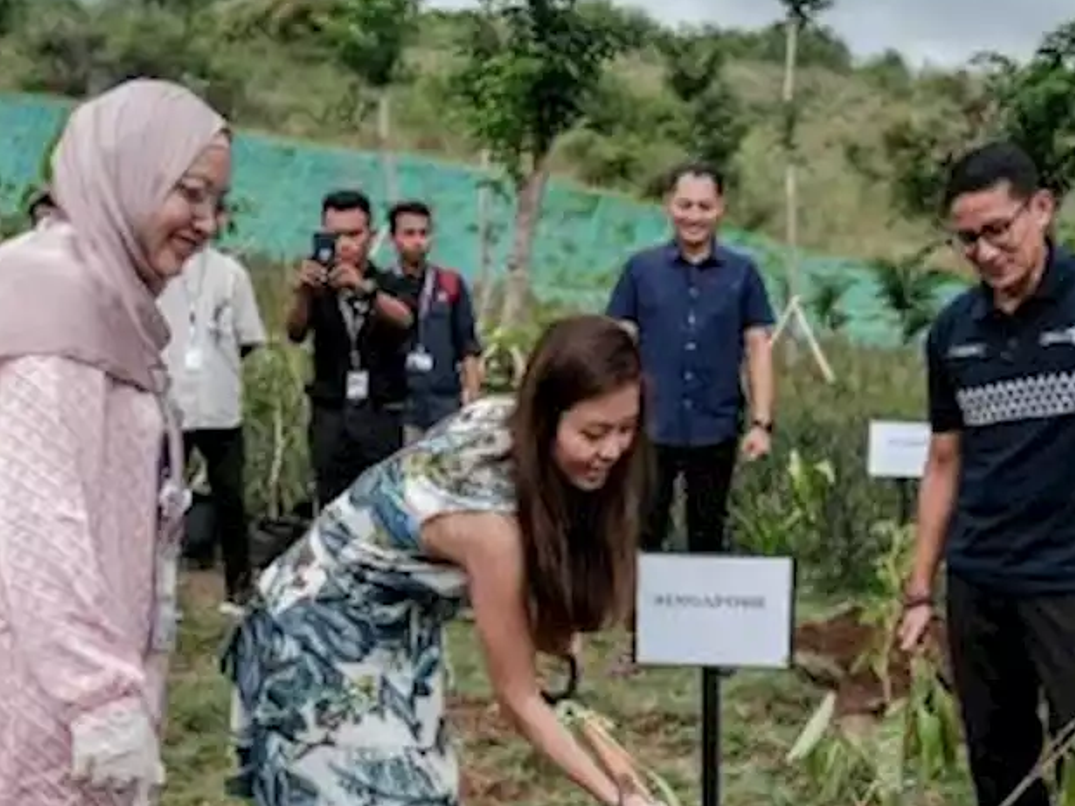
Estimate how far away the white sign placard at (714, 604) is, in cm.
300.0
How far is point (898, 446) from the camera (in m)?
5.590
